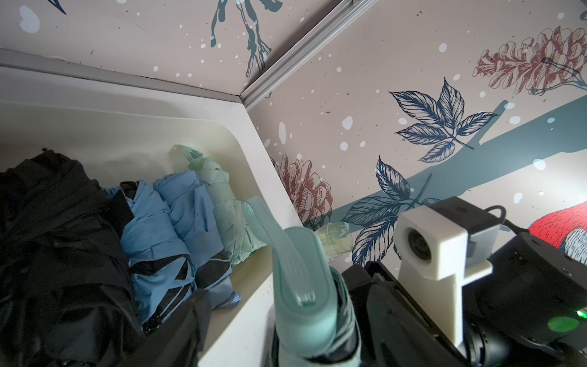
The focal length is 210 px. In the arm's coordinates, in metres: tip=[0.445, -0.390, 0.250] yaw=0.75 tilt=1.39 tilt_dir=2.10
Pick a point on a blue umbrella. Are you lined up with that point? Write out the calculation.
Blue umbrella: pixel (164, 229)
Going straight down, the gripper lands at: (116, 350)
Gap right in the image: about -0.014 m (as if seen from straight overhead; perspective puts the point's pixel right of the landing spot)
Gap up in the image: about 0.098 m
Image right, in the arm's axes = (cos(yaw), sin(yaw)) = (cos(0.75), sin(0.75)) = (0.732, 0.682)
Image up, in the arm's axes = (-sin(yaw), cos(yaw)) = (-0.682, 0.732)
Move = gap right * image right + gap up * image up = -0.014 * (0.732, 0.682) + 0.098 * (-0.682, 0.732) = (-0.077, 0.062) m
Target = tip + move = (0.445, -0.390) + (-0.077, 0.062) = (0.368, -0.328) m
Distance to move = sqrt((-0.077)^2 + 0.062^2) = 0.099 m
Lined up (within 0.02 m)? 0.099 >= 0.02, so no
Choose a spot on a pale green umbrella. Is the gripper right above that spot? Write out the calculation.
Pale green umbrella: pixel (222, 203)
Going straight down, the gripper lands at: (116, 350)
Gap right in the image: about 0.046 m
Gap up in the image: about 0.174 m
Image right, in the arm's axes = (cos(yaw), sin(yaw)) = (cos(0.75), sin(0.75)) = (0.732, 0.682)
Image up, in the arm's axes = (-sin(yaw), cos(yaw)) = (-0.682, 0.732)
Move = gap right * image right + gap up * image up = 0.046 * (0.732, 0.682) + 0.174 * (-0.682, 0.732) = (-0.085, 0.159) m
Target = tip + move = (0.445, -0.390) + (-0.085, 0.159) = (0.360, -0.231) m
Distance to move = sqrt((-0.085)^2 + 0.159^2) = 0.180 m
Lined up (within 0.02 m)? 0.180 >= 0.02, so no
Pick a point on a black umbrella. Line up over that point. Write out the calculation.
Black umbrella: pixel (57, 238)
Going straight down, the gripper lands at: (116, 350)
Gap right in the image: about -0.083 m
Gap up in the image: about 0.052 m
Image right, in the arm's axes = (cos(yaw), sin(yaw)) = (cos(0.75), sin(0.75)) = (0.732, 0.682)
Image up, in the arm's axes = (-sin(yaw), cos(yaw)) = (-0.682, 0.732)
Move = gap right * image right + gap up * image up = -0.083 * (0.732, 0.682) + 0.052 * (-0.682, 0.732) = (-0.096, -0.019) m
Target = tip + move = (0.445, -0.390) + (-0.096, -0.019) = (0.349, -0.409) m
Distance to move = sqrt((-0.096)^2 + (-0.019)^2) = 0.098 m
Lined up before moving (within 0.02 m)? 0.098 >= 0.02, so no
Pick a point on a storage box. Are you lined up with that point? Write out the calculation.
Storage box: pixel (127, 136)
Going straight down, the gripper lands at: (116, 350)
Gap right in the image: about -0.098 m (as if seen from straight overhead; perspective puts the point's pixel right of the landing spot)
Gap up in the image: about 0.194 m
Image right, in the arm's axes = (cos(yaw), sin(yaw)) = (cos(0.75), sin(0.75)) = (0.732, 0.682)
Image up, in the arm's axes = (-sin(yaw), cos(yaw)) = (-0.682, 0.732)
Move = gap right * image right + gap up * image up = -0.098 * (0.732, 0.682) + 0.194 * (-0.682, 0.732) = (-0.204, 0.075) m
Target = tip + move = (0.445, -0.390) + (-0.204, 0.075) = (0.241, -0.315) m
Distance to move = sqrt((-0.204)^2 + 0.075^2) = 0.217 m
Lined up (within 0.02 m)? 0.217 >= 0.02, so no
